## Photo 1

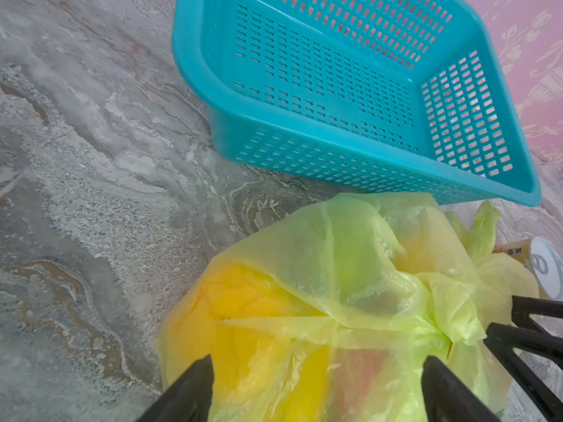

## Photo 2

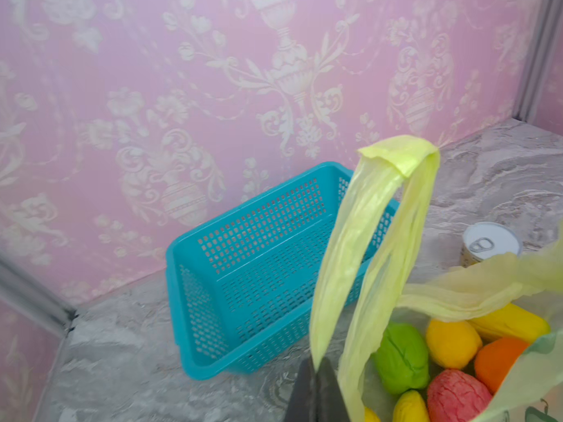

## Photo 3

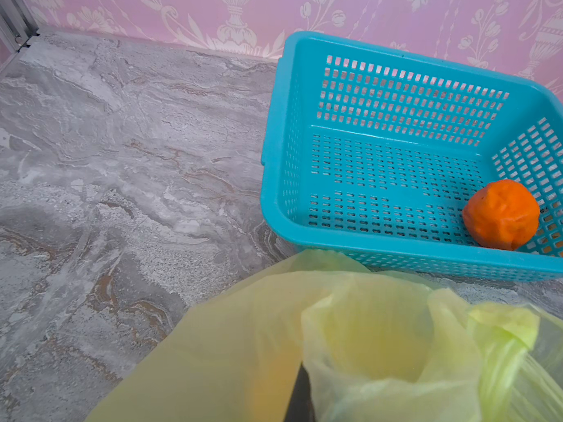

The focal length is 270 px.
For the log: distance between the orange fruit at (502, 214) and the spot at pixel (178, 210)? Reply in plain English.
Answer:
A string stretched from the orange fruit at (502, 214) to the spot at pixel (178, 210) would measure 34.7 cm.
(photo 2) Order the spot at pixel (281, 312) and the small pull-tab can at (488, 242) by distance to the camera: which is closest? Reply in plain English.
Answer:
In the comparison between the spot at pixel (281, 312) and the small pull-tab can at (488, 242), the closer to the camera is the small pull-tab can at (488, 242).
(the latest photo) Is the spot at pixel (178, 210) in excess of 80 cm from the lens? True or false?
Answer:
False.
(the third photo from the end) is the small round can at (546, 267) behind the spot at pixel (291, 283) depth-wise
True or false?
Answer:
True.
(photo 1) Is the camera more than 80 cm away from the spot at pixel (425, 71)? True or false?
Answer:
False.
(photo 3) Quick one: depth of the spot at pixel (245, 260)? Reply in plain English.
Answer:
Seen from the camera, the spot at pixel (245, 260) lies at a depth of 28.9 cm.
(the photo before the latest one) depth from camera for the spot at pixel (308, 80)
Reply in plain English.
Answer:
Along the camera's viewing axis, the spot at pixel (308, 80) is 52.2 cm out.
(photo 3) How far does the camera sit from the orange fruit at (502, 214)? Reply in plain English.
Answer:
The camera is separated from the orange fruit at (502, 214) by 26.5 cm.
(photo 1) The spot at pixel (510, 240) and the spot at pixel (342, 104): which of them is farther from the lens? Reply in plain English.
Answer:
As for the spot at pixel (510, 240) and the spot at pixel (342, 104), the farther away is the spot at pixel (510, 240).
